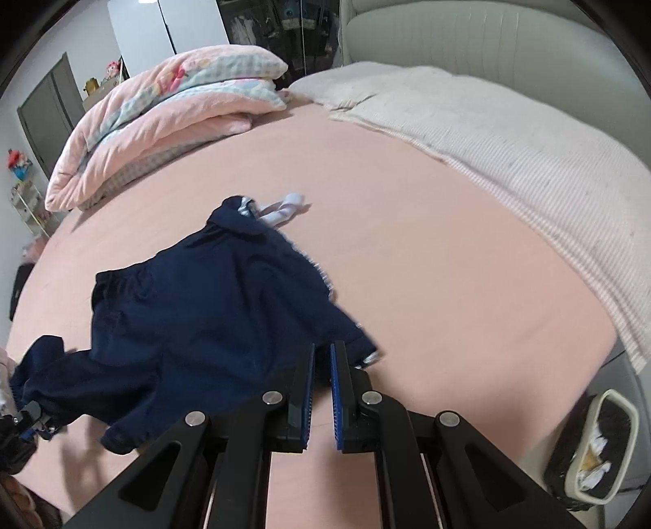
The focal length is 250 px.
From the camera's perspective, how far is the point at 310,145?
446 millimetres

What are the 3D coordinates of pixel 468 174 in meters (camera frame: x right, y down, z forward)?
(0.214, -0.161, 0.302)

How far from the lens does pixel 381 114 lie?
0.445 metres

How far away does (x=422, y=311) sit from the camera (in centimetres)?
20.0

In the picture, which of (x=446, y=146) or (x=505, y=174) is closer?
(x=505, y=174)

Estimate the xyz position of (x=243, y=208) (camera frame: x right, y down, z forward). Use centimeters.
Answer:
(-9.7, -9.1, 28.3)

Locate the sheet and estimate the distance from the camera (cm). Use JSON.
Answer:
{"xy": [447, 285], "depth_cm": 20.9}

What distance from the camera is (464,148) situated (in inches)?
12.11

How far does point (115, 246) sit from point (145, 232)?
105 mm

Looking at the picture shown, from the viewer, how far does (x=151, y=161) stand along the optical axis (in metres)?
0.634

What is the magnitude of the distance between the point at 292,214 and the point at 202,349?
193mm

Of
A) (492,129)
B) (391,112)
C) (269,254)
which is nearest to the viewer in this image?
(269,254)

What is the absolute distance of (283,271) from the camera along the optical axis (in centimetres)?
22.4

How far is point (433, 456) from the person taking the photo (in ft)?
0.206

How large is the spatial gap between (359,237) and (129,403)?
0.957 ft

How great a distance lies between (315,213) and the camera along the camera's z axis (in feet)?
0.996

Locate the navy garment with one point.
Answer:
(211, 309)

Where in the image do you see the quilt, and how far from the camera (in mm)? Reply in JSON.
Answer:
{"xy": [163, 105], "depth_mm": 494}

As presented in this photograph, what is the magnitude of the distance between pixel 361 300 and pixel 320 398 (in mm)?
91

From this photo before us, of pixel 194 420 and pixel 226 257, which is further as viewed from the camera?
pixel 226 257
